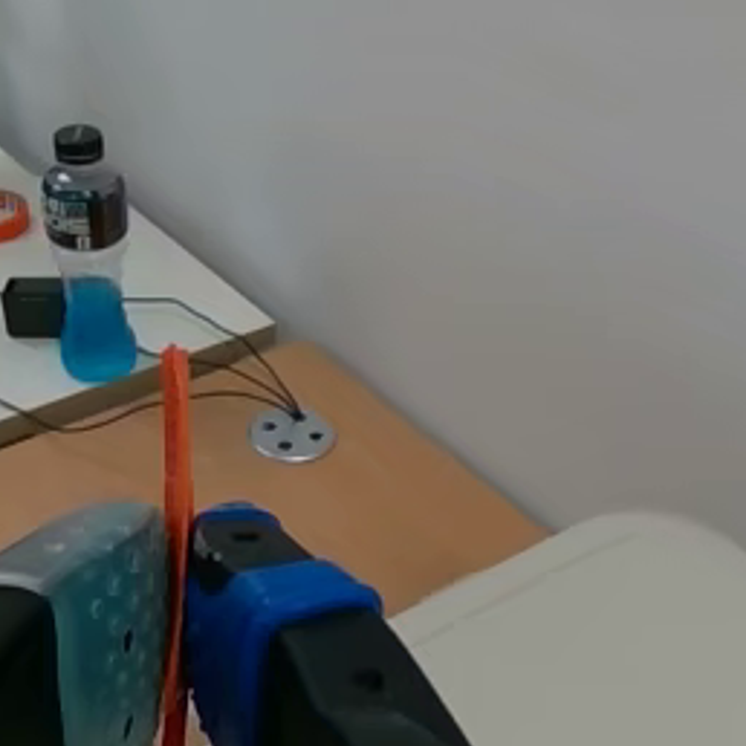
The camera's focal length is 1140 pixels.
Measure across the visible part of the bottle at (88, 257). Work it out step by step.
True size ≈ 22.8 cm
Opposite edges: (79, 125), (98, 382)
Size in pixels = sqrt((98 - 79)^2 + (382 - 125)^2) = 258 px
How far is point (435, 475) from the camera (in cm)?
95.2
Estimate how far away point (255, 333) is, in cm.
108.7
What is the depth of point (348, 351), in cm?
104.7
